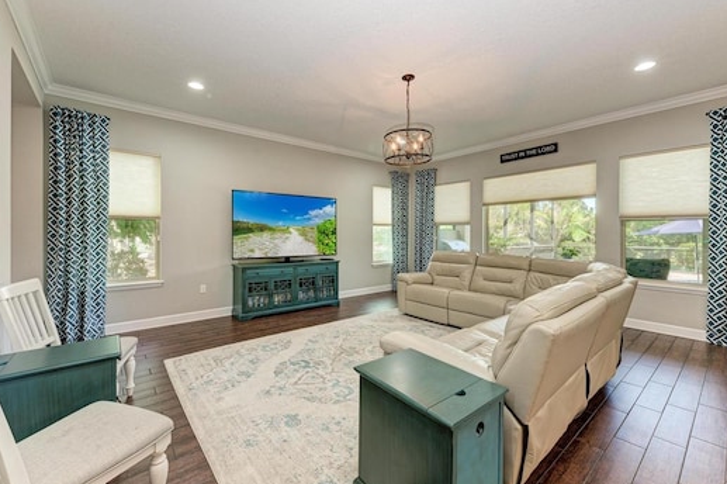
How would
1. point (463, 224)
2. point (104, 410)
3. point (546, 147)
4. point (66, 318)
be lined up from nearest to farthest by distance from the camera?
1. point (104, 410)
2. point (66, 318)
3. point (546, 147)
4. point (463, 224)

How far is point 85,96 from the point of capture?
3.57 metres

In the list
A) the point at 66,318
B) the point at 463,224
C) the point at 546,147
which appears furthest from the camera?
the point at 463,224

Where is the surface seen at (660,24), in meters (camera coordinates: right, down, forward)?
(2.21, -1.62, 2.38)

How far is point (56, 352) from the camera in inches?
67.4

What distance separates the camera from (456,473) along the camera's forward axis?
3.81ft

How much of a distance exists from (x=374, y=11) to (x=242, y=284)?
3.65 meters

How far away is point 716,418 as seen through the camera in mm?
2274

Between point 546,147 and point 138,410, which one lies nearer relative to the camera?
point 138,410

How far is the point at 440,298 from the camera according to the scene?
4370 mm

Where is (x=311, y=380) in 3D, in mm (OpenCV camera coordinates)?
(-437, 1159, 2764)

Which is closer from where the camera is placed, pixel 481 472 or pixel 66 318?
pixel 481 472

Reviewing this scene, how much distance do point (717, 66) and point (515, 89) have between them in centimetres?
177

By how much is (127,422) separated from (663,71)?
4.92m

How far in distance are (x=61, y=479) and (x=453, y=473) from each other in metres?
1.35

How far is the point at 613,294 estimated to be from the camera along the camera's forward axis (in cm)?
208

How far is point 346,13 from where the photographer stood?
7.35 feet

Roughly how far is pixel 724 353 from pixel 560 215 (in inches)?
90.9

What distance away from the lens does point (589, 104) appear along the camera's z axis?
12.9ft

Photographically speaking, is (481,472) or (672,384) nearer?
(481,472)

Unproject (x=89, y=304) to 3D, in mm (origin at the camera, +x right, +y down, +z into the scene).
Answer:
(-3006, 680, 3548)

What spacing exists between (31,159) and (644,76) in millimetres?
6350

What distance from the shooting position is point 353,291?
6.25 m
